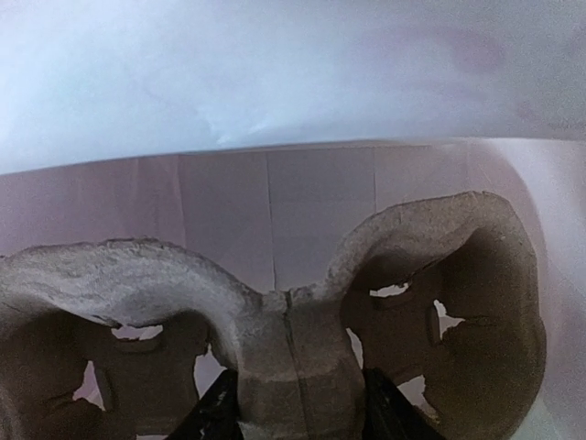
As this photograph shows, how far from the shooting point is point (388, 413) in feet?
0.21

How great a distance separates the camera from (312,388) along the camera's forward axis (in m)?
0.07

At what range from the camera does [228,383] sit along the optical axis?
79 mm

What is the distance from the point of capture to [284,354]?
73 millimetres

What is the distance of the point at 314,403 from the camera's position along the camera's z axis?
0.225 ft

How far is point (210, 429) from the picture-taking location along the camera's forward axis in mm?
59

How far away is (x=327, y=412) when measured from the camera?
68 mm

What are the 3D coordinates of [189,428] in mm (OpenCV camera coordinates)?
(-25, 49, 57)

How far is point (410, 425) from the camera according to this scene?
0.188ft

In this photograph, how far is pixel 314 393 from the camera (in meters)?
0.07
